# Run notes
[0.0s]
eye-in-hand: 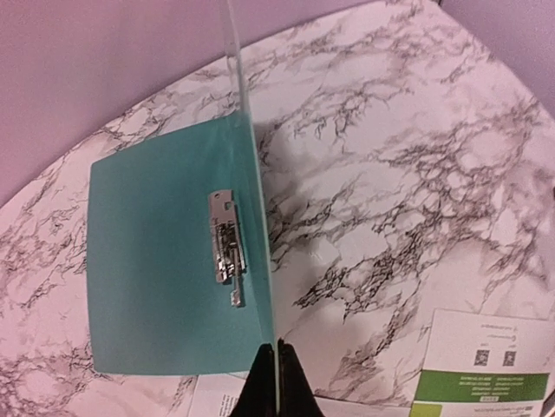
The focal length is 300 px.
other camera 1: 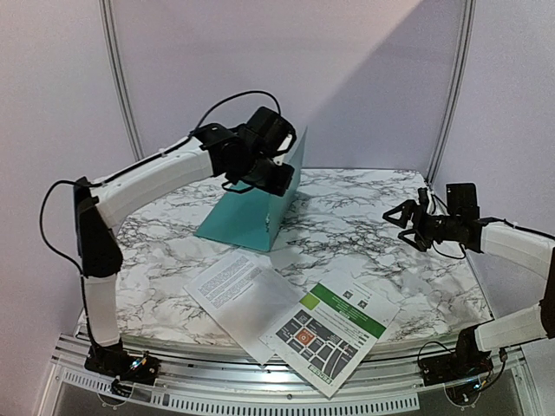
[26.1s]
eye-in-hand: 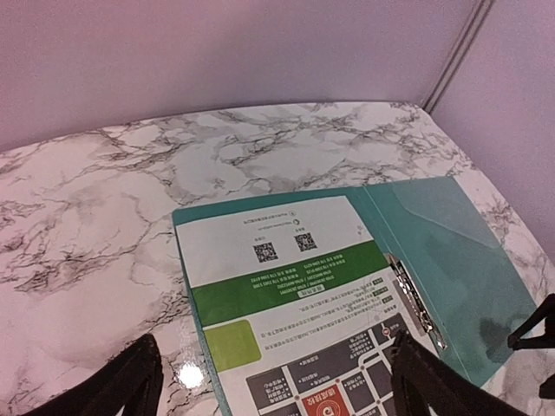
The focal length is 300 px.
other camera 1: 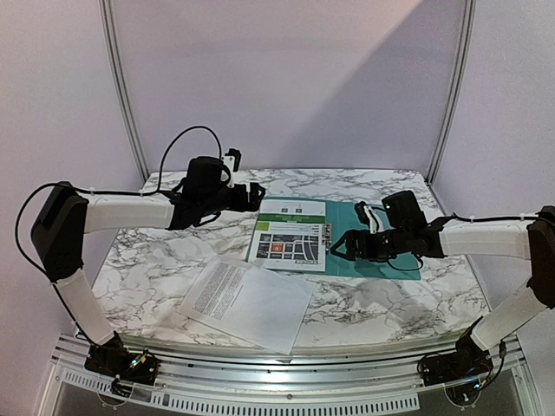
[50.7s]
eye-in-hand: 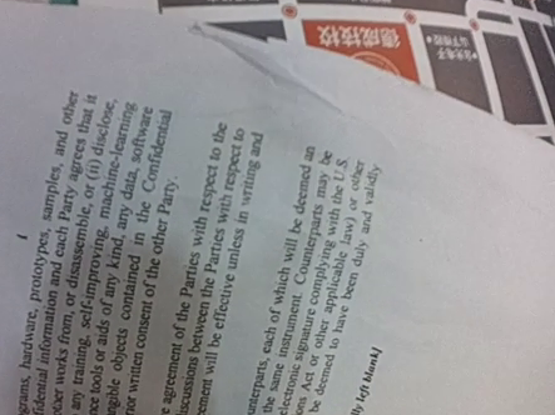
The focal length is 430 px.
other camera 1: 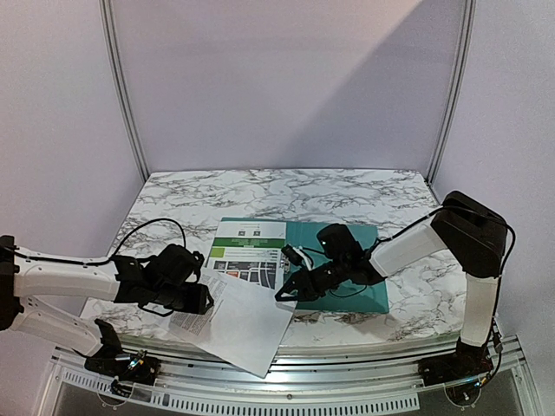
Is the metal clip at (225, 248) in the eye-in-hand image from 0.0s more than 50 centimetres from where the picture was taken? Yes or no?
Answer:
no
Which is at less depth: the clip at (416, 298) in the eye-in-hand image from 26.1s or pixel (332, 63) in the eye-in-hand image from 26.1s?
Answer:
the clip at (416, 298) in the eye-in-hand image from 26.1s
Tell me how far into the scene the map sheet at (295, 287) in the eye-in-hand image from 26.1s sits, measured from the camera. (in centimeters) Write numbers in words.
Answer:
twenty-seven centimetres
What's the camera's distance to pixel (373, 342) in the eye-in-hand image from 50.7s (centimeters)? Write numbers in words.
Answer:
eleven centimetres
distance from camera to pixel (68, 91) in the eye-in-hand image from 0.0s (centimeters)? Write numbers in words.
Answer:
thirty-four centimetres
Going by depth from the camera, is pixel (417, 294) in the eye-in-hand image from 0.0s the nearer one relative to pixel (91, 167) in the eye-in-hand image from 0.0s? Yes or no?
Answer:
yes
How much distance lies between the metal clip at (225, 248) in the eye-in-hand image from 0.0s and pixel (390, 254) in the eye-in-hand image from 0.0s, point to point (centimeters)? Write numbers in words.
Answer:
nineteen centimetres
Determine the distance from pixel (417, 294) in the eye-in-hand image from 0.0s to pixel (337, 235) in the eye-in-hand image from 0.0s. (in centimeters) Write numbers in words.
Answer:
twelve centimetres
